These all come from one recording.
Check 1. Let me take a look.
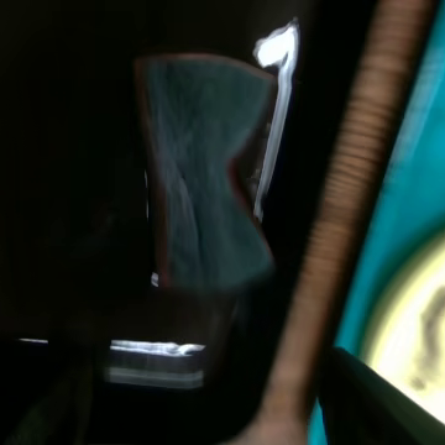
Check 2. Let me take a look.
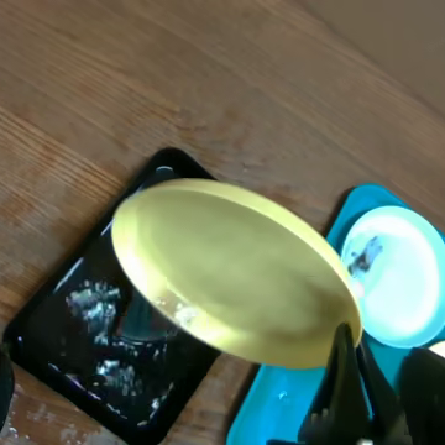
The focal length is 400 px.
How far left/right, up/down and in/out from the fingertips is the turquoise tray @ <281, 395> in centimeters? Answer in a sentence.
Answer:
The turquoise tray @ <281, 395> is 8.7 centimeters right, 32.1 centimeters down and 26.6 centimeters forward.
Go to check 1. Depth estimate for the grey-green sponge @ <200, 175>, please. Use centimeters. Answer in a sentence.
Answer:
I'd estimate 17.3 centimeters.
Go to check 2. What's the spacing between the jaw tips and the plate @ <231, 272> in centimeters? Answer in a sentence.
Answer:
That's about 19.4 centimeters.
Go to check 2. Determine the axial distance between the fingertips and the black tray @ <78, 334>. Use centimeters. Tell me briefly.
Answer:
25.3 centimeters from the fingertips.
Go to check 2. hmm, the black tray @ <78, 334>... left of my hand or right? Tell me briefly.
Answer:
Confirmed: left.
